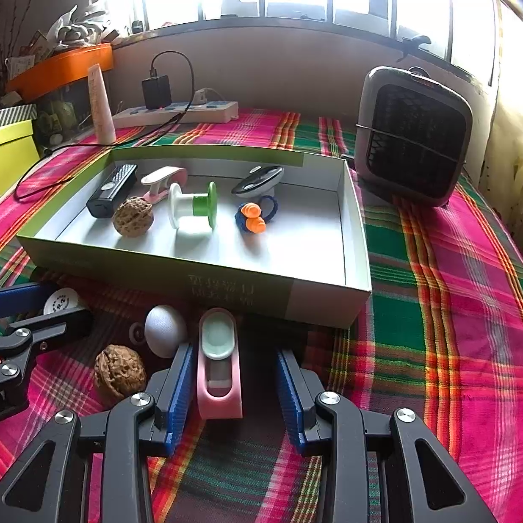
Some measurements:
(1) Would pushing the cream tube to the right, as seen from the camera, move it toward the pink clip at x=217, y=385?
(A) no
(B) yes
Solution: (B) yes
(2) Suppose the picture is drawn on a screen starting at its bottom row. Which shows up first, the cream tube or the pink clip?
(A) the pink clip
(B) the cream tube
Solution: (A) the pink clip
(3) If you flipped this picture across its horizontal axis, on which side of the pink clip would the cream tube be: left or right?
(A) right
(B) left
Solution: (B) left
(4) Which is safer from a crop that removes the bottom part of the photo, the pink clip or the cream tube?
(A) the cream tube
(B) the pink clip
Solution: (A) the cream tube
